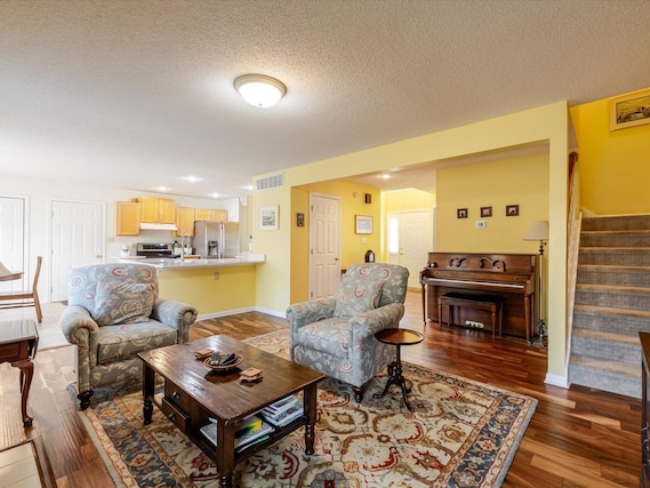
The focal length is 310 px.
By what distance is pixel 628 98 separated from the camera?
13.3 ft

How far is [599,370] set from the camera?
246cm

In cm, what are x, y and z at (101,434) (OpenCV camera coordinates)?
(-136, 116, 192)

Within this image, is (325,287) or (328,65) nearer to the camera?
(328,65)

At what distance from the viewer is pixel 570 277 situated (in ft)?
9.83

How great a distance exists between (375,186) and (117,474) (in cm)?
570

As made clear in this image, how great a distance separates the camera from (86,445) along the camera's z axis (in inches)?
72.0

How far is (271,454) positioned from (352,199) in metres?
4.82

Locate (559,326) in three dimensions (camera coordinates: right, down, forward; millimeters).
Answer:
(1997, 700, 2571)

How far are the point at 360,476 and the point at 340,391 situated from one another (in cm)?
89

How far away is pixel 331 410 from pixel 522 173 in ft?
12.5

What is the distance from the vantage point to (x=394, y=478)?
1550 millimetres

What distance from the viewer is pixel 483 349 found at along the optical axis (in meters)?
3.38

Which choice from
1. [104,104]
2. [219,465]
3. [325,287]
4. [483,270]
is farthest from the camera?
[325,287]

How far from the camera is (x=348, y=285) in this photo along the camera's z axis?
2.99 meters

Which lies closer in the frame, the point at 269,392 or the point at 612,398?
the point at 269,392

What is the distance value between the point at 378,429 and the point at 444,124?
271 cm

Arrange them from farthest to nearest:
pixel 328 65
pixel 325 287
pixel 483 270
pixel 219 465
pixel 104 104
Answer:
1. pixel 325 287
2. pixel 483 270
3. pixel 104 104
4. pixel 328 65
5. pixel 219 465

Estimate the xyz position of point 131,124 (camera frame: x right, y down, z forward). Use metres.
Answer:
(-1.89, -1.18, 3.10)

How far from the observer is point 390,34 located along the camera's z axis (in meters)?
1.74

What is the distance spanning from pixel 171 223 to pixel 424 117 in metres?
6.34

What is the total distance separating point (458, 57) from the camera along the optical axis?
193 centimetres

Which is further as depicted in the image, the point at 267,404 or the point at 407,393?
the point at 407,393
